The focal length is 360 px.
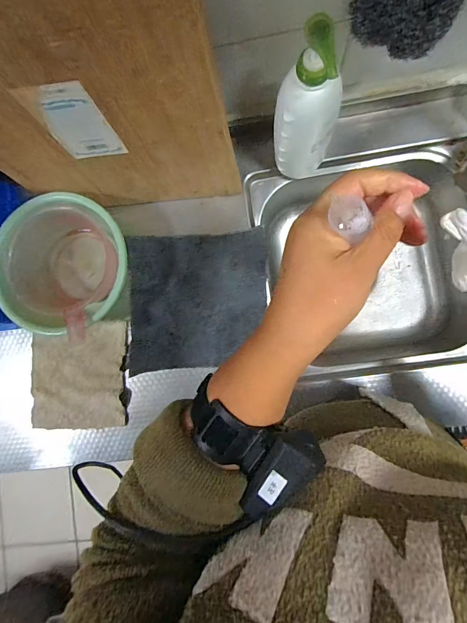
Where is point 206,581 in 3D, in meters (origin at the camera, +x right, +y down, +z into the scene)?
(-0.016, 0.167, 0.238)

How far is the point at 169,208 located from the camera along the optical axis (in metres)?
0.644

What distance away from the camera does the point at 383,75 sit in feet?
1.872

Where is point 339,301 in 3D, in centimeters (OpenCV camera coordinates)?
(6.6, -0.7, 22.4)

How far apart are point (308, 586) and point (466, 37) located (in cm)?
68.8

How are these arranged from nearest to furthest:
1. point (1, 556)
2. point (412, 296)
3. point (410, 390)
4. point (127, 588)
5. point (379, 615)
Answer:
point (379, 615) < point (127, 588) < point (410, 390) < point (412, 296) < point (1, 556)

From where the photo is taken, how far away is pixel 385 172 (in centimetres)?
21.7

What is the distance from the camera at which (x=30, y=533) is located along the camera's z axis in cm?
161.0

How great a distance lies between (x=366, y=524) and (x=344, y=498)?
1.09 inches

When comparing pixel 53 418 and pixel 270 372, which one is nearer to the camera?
pixel 270 372

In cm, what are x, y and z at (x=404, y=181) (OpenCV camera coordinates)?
(10.5, -8.0, 21.7)

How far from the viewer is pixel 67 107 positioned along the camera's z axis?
41.0 cm

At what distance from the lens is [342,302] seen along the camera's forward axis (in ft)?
0.738

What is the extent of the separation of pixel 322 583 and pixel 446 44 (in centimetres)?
68.3

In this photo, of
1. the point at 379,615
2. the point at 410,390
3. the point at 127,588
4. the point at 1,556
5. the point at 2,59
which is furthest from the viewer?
the point at 1,556

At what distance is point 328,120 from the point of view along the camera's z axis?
0.459 metres

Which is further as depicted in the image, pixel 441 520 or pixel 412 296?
pixel 412 296

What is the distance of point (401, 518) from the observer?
26.6 cm

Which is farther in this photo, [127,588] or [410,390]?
[410,390]

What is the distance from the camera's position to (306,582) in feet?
0.739

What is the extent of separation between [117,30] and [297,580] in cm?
44.8

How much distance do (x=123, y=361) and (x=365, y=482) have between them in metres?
0.456

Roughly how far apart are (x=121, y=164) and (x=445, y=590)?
56.6 centimetres
